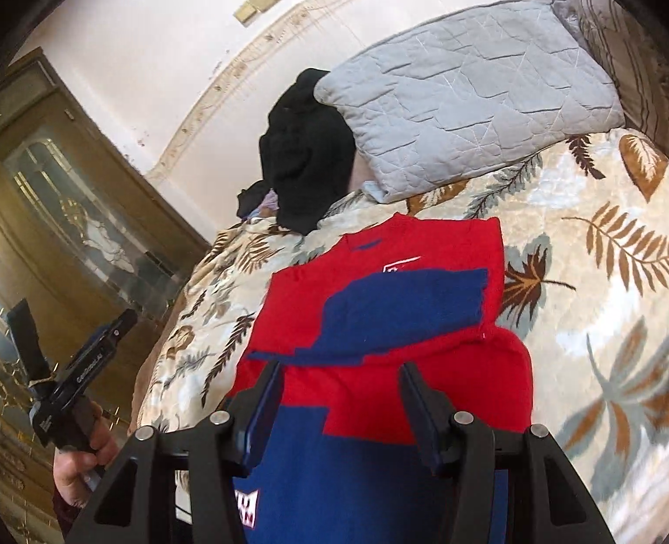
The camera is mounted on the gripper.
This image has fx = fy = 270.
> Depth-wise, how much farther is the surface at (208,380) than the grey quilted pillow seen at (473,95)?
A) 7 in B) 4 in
B)
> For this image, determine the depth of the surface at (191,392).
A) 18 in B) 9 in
A)
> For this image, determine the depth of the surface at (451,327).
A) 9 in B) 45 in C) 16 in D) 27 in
A)
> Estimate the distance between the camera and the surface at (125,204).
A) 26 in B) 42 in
B)
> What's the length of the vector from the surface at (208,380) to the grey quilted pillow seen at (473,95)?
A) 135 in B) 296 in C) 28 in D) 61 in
C)
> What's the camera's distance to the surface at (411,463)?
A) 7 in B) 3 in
A)
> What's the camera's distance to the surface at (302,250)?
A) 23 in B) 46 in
A)
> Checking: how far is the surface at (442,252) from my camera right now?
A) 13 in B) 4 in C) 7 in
A)
